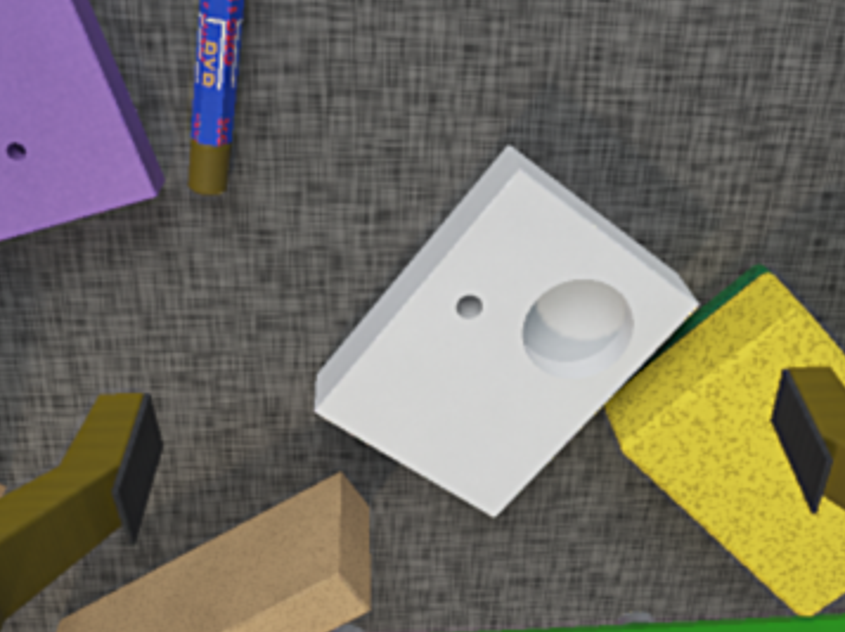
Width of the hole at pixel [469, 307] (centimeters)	0.8 cm
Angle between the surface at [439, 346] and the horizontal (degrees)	0°
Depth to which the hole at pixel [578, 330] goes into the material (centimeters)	1.0 cm
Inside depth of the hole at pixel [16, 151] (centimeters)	0.6 cm
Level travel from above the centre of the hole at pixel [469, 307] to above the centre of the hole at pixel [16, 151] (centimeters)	12.7 cm
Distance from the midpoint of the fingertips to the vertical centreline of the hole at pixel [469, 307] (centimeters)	3.7 cm
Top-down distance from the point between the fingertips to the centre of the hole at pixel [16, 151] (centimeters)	10.7 cm
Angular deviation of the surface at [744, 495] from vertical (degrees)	90°
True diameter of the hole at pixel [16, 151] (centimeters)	0.5 cm
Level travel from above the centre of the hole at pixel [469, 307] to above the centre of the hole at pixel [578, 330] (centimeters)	3.3 cm
